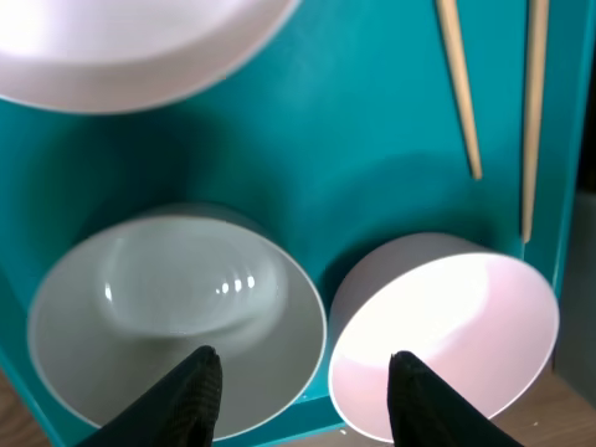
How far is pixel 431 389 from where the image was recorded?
7.2 cm

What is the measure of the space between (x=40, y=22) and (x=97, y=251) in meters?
0.096

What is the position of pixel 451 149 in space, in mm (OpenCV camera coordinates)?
(77, -37, 201)

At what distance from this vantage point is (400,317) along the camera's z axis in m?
0.238

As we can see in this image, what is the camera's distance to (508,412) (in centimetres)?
29.9

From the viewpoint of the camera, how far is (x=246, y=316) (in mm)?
222

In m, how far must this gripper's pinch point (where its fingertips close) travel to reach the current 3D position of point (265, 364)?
0.124

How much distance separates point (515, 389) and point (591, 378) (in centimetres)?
8.0

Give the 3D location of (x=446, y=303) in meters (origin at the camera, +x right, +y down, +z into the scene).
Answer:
(0.089, 0.048, 0.239)

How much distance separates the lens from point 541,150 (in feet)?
0.674

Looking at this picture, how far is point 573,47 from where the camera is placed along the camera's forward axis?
0.591 ft

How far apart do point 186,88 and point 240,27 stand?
0.105ft

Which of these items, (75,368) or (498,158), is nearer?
(75,368)

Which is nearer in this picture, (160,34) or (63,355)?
(160,34)

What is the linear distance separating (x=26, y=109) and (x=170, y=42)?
0.219 feet

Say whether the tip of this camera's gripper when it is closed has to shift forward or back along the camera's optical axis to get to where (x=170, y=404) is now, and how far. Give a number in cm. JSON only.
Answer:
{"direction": "back", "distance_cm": 3.0}

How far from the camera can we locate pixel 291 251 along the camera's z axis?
0.698ft

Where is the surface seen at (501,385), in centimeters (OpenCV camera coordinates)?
(11.3, 9.0, 22.1)

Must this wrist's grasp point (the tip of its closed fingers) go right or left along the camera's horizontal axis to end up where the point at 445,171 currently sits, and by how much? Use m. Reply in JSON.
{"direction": "right", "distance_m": 0.075}

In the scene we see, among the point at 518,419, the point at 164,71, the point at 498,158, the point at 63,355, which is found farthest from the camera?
the point at 518,419

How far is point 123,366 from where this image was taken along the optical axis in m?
0.205

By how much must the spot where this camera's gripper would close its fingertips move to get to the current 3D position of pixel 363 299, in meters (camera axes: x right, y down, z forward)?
(0.028, 0.000, 0.084)

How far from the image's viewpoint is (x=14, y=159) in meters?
0.176

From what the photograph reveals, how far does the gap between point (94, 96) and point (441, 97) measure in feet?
0.492

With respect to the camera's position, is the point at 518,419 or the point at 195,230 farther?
the point at 518,419

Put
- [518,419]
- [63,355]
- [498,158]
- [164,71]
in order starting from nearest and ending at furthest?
[164,71] → [63,355] → [498,158] → [518,419]

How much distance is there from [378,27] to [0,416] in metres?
0.293
